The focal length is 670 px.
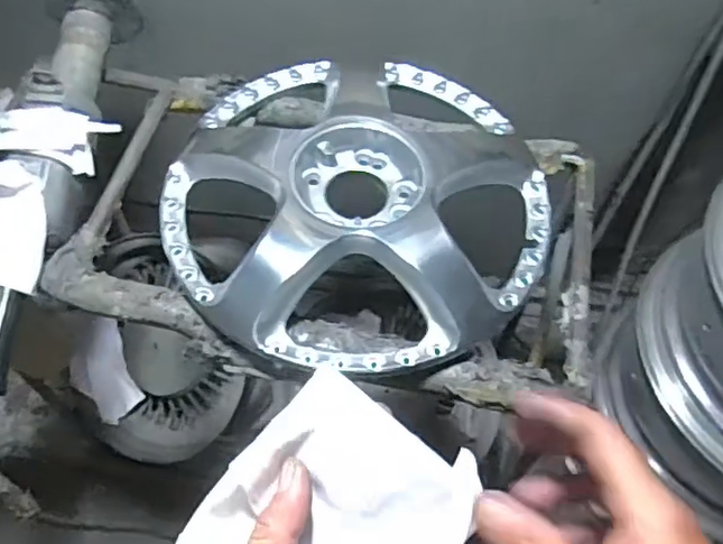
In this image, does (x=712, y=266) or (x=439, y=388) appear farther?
(x=712, y=266)

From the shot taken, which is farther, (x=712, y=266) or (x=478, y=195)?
(x=478, y=195)

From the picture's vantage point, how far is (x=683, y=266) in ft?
3.203

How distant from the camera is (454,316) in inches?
25.82

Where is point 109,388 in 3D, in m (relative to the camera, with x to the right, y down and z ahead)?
(-0.430, 0.199, 1.124)

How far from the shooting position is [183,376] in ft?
3.534

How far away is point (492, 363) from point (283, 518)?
40.7cm

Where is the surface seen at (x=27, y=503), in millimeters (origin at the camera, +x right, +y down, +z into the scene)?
(-338, 234, 666)

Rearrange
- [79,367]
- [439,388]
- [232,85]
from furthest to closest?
1. [79,367]
2. [232,85]
3. [439,388]

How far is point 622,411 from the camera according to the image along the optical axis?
3.673 ft

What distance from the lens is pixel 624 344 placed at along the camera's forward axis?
3.792 feet

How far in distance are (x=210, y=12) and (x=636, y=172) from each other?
2.709 feet

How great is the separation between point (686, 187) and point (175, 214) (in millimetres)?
939

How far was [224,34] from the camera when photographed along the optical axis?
4.217 ft

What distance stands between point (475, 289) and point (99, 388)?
2.418 ft

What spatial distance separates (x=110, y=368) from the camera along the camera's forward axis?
3.710 ft

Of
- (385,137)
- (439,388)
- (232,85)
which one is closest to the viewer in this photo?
(439,388)

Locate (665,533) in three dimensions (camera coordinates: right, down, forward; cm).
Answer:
(13.5, 11.6, 29.8)

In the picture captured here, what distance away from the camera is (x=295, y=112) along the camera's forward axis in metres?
0.854

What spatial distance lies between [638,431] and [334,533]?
90.2 centimetres

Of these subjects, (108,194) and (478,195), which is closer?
(108,194)

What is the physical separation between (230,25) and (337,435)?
111.1 cm

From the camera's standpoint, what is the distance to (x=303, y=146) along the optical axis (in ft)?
2.459
